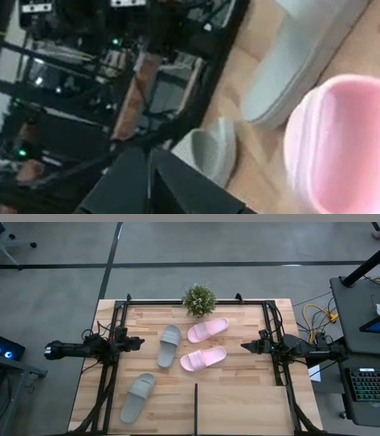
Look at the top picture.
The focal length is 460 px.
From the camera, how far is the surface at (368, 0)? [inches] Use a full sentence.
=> Looking through the camera, the surface at (368, 0) is about 16.5 inches away.
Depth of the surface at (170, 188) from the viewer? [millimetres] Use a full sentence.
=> The estimated depth of the surface at (170, 188) from the camera is 87 millimetres.
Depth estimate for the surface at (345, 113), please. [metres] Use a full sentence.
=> The surface at (345, 113) is at a depth of 0.318 metres.
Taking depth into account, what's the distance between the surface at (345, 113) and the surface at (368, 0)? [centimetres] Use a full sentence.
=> Going straight from the surface at (345, 113) to the surface at (368, 0) covers 14.9 centimetres.
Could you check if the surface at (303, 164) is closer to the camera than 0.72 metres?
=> yes
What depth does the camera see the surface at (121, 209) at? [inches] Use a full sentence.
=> Seen from the camera, the surface at (121, 209) lies at a depth of 2.9 inches.
